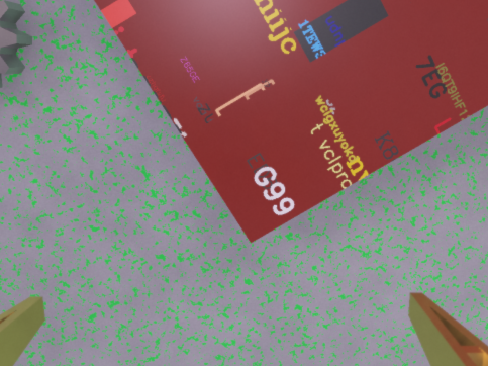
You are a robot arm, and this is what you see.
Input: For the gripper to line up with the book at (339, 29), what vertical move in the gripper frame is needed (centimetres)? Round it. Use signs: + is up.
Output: 7
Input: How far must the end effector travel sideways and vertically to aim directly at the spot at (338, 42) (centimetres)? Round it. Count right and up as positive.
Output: [4, 6]
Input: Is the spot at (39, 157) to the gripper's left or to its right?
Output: left
